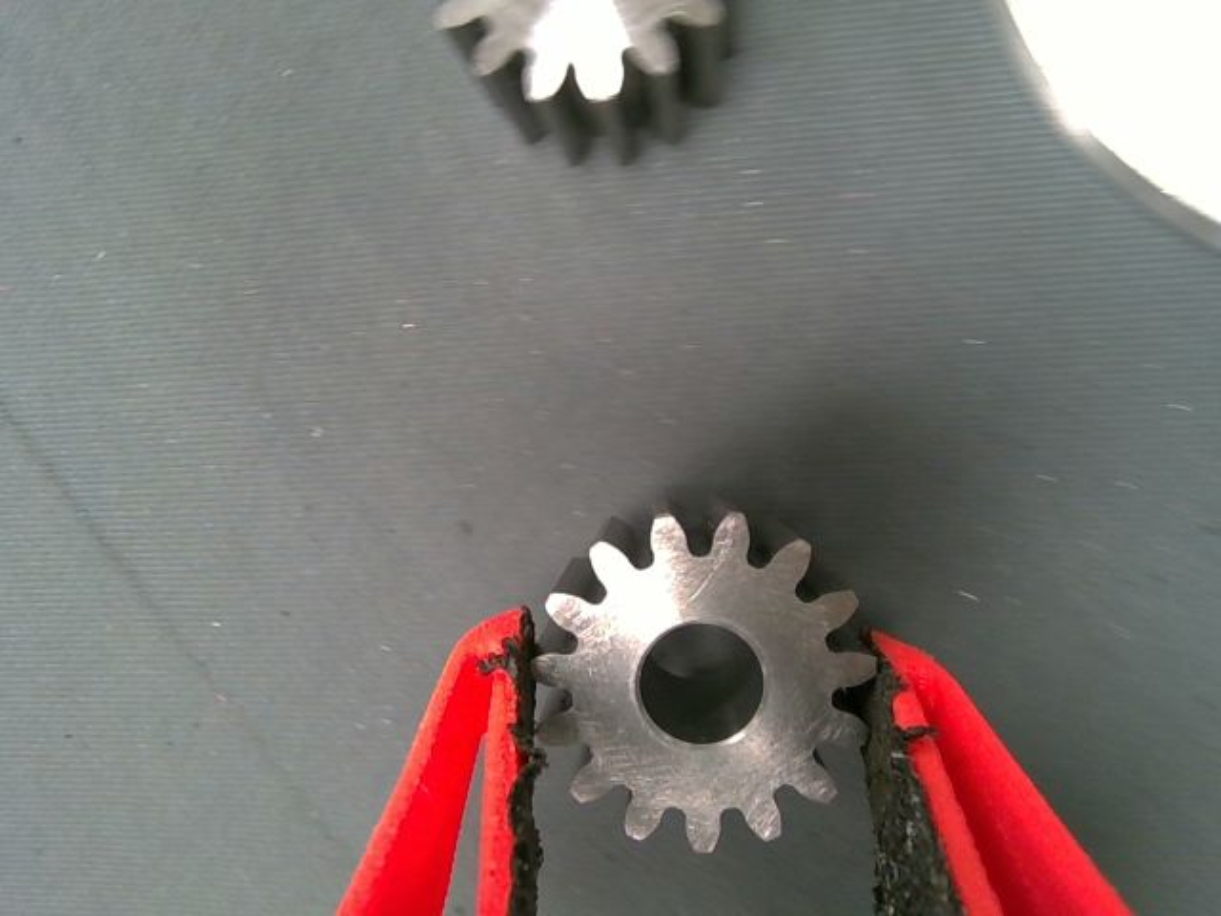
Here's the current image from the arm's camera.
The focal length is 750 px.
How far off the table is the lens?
12.2 cm
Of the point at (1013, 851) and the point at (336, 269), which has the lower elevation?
The point at (336, 269)
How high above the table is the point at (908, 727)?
4.5 cm
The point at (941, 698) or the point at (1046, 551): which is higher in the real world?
The point at (941, 698)
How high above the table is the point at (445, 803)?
5.6 cm
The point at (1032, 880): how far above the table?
5.8 cm
